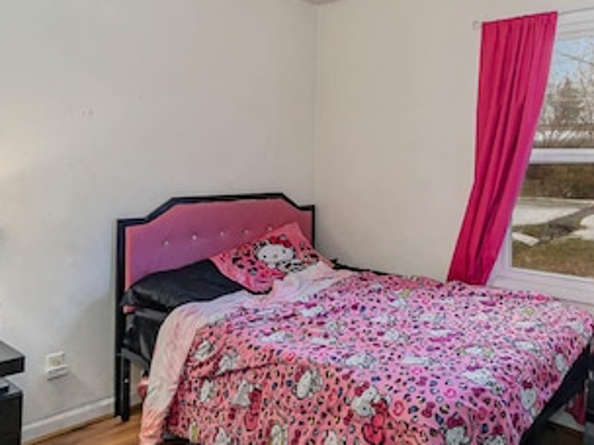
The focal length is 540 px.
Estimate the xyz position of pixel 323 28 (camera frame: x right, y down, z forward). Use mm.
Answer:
(213, -1434, 3930)

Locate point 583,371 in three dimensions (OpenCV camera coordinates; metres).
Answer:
(1.33, 0.69, 2.35)

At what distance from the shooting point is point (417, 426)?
5.31 feet

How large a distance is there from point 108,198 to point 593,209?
8.51 feet

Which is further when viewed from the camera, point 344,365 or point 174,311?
point 174,311

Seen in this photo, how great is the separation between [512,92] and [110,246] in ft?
7.66

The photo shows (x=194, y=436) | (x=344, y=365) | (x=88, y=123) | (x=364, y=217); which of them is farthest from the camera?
(x=364, y=217)

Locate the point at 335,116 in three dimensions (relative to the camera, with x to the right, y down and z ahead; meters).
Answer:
(0.30, -0.78, 3.89)

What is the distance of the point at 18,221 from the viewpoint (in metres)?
2.85

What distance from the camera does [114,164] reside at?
10.2 ft

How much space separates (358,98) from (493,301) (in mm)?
1767

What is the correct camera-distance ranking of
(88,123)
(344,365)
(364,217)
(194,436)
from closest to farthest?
1. (344,365)
2. (194,436)
3. (88,123)
4. (364,217)

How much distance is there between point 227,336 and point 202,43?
1.85m

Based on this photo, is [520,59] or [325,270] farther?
[325,270]

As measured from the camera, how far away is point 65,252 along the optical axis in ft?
9.83

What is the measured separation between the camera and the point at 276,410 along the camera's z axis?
212 cm

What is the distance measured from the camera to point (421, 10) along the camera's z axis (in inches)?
129

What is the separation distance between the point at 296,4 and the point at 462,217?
6.33 feet

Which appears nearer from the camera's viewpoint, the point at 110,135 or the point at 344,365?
the point at 344,365

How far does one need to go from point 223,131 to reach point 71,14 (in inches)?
40.3

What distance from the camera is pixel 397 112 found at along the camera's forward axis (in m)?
3.47

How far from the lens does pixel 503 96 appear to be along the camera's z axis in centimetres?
282

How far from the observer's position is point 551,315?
2390 mm
